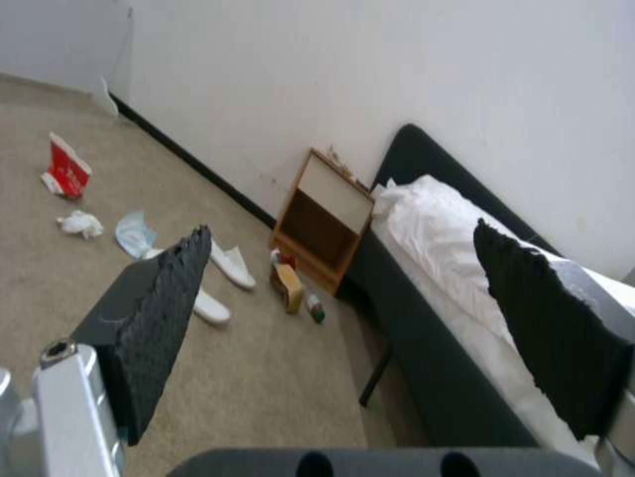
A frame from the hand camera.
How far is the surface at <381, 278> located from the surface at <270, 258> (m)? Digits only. 0.55
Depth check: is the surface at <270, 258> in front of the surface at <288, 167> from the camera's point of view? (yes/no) Yes.
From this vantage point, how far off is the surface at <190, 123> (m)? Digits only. 1.81
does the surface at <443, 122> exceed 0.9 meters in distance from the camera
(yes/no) Yes.
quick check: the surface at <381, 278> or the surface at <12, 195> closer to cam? surface at <12, 195>
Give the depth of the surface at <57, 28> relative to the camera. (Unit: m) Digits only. 1.31
